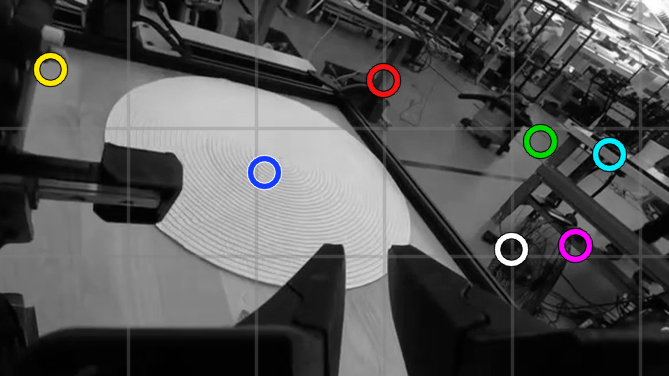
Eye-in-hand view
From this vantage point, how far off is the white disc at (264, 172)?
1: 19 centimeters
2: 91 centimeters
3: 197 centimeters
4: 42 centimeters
4
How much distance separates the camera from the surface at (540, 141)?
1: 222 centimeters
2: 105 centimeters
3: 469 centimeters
3
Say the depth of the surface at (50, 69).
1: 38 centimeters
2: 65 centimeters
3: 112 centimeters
1
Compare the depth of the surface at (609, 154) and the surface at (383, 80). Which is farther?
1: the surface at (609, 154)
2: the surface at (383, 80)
2
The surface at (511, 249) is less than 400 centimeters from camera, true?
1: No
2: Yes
2
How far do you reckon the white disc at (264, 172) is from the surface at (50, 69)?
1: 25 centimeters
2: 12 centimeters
1
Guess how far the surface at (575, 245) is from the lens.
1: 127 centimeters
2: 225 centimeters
2
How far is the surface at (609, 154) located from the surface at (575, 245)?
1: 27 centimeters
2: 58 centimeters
2
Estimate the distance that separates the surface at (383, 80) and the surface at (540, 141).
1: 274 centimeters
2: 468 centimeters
1
